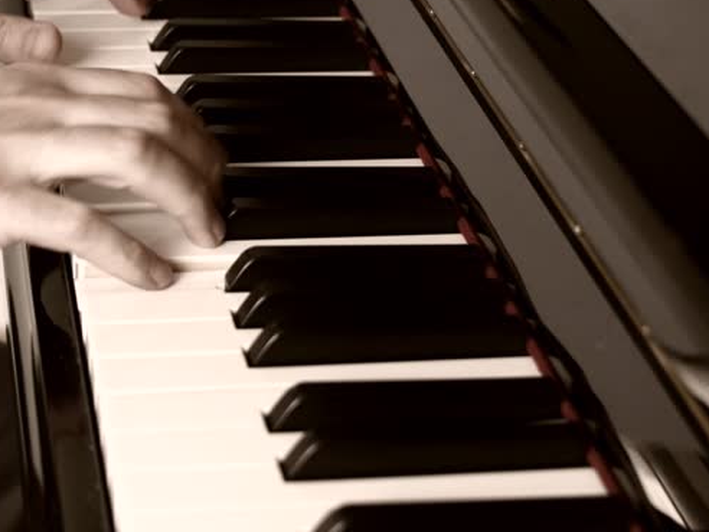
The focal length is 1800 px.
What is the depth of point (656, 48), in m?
0.592
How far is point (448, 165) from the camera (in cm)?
66.0
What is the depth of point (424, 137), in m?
0.680
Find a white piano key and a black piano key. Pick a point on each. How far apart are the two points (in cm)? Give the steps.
White piano key: at (326, 492), depth: about 53.2 cm
Black piano key: at (433, 451), depth: about 54.1 cm
Offset across the image: about 3.4 cm
Depth offset = 54.1 - 53.2 = 0.9 cm
Straight-line distance = sqrt(offset across the image^2 + depth offset^2) = sqrt(3.4^2 + 0.9^2) = 3.5 cm
